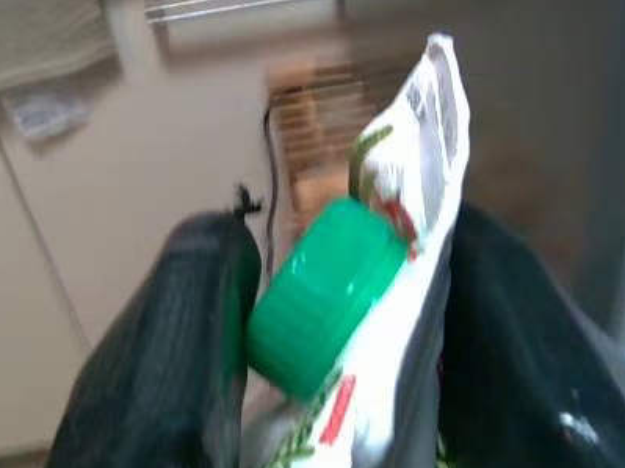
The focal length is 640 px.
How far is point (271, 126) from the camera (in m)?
0.672
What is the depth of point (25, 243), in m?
0.741
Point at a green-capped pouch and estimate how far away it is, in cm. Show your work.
Location: (372, 301)
Opposite edges: (285, 277), (447, 294)
Size in the image = sqrt((447 - 285)^2 + (294 - 277)^2) = 163 px
Physical size ≈ 2.0 cm
Depth = focal length * physical size / size in the image = 640 * 2.0 / 163 = 7.9 cm
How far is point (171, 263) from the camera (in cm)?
7.4
